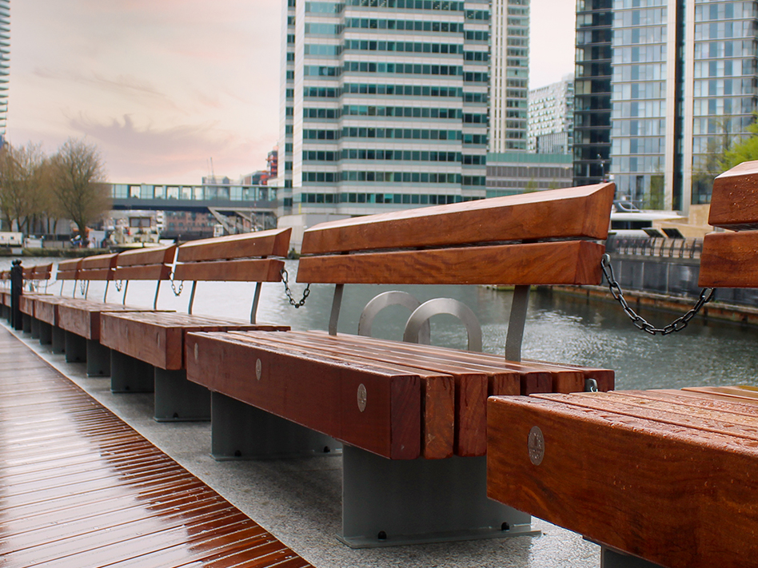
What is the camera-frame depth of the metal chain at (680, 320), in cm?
222.7
